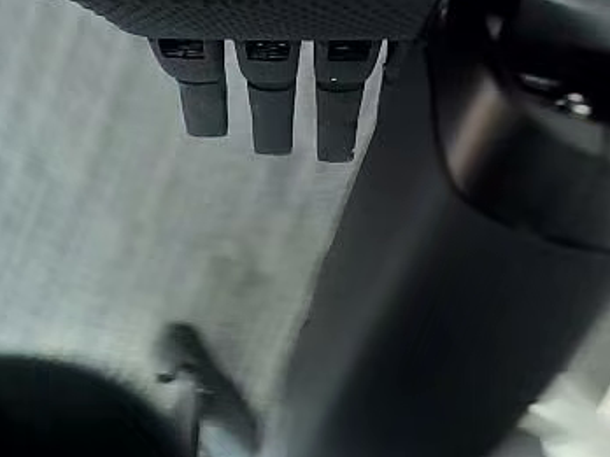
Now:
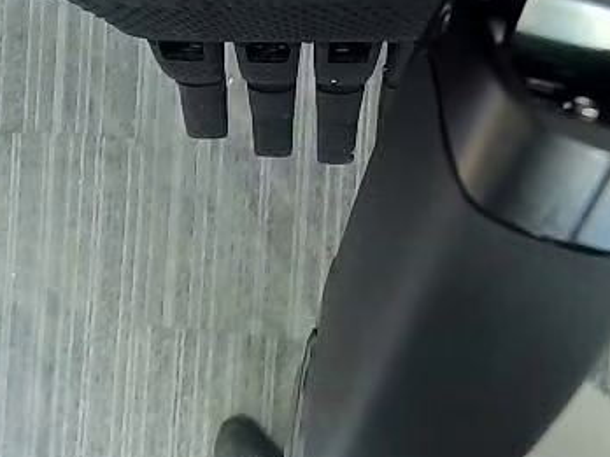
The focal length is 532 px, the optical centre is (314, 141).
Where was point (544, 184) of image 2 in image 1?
moved
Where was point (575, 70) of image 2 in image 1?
on the gripper
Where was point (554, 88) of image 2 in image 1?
on the gripper
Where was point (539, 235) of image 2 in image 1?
on the gripper
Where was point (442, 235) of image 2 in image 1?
on the gripper
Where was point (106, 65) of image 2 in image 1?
out of view
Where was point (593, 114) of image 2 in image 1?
on the gripper
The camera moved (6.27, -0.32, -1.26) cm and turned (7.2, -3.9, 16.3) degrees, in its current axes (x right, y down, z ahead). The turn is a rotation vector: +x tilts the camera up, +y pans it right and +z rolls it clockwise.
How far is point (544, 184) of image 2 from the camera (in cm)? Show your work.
Match in image 1: it moved, so can't triangulate
Estimated depth ~ 6.3 cm
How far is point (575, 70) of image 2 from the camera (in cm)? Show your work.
Match in image 1: it moves with the camera, so can't triangulate
Estimated depth ~ 6.5 cm
